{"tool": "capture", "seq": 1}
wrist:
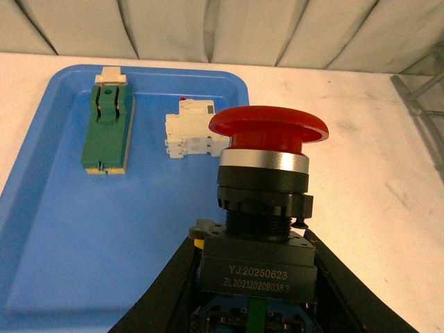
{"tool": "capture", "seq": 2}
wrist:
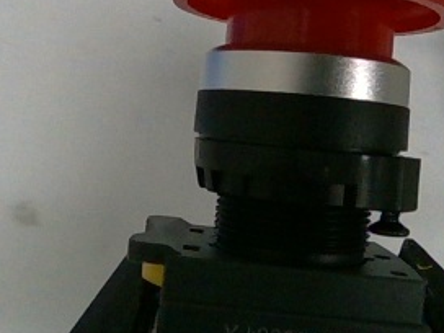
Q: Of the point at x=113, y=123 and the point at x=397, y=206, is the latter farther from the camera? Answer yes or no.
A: no
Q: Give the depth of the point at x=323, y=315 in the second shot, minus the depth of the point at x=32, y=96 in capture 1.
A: -30.2 cm
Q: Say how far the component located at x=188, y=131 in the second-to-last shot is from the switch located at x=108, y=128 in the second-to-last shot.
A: 9.4 cm
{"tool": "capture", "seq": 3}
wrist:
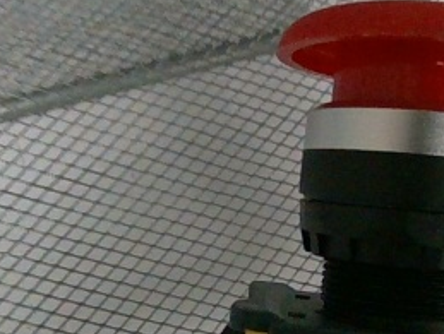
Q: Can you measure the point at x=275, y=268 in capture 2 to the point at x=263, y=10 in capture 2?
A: 3.1 cm
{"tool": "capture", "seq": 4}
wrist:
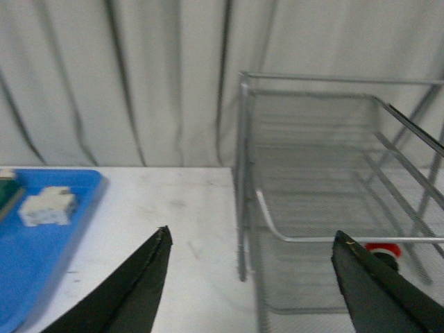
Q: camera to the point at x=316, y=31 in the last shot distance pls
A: 45.0 cm
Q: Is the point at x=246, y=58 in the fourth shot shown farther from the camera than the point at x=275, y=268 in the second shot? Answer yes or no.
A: yes
